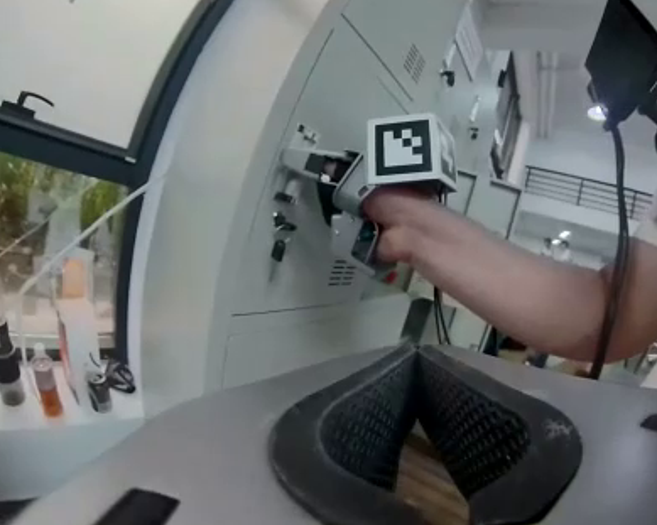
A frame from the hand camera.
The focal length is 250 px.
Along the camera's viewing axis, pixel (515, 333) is 188 millimeters out.
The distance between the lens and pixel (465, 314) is 923 millimeters.
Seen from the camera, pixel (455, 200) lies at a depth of 685 millimeters.
